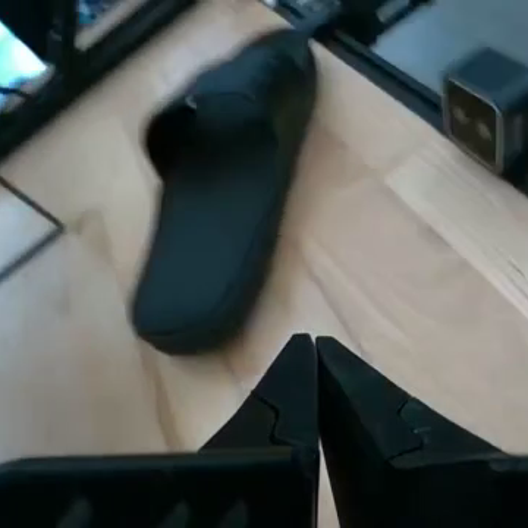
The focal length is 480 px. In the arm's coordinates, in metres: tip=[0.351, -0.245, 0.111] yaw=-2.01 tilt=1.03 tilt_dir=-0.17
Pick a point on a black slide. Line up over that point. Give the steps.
Black slide: pixel (226, 134)
Going straight down, the gripper lands at: (414, 468)
Gap right in the image: about -0.087 m
Gap up in the image: about 0.231 m
Image right, in the arm's axes = (cos(yaw), sin(yaw)) = (cos(-2.01), sin(-2.01)) = (-0.425, -0.905)
Image up, in the arm's axes = (-sin(yaw), cos(yaw)) = (0.905, -0.425)
Move = gap right * image right + gap up * image up = -0.087 * (-0.425, -0.905) + 0.231 * (0.905, -0.425) = (0.246, -0.019) m
Goal = tip + move = (0.351, -0.245) + (0.246, -0.019) = (0.597, -0.264) m
Length of the move = sqrt(0.246^2 + (-0.019)^2) = 0.247 m
Lined up already (within 0.02 m)? 0.247 >= 0.02, so no
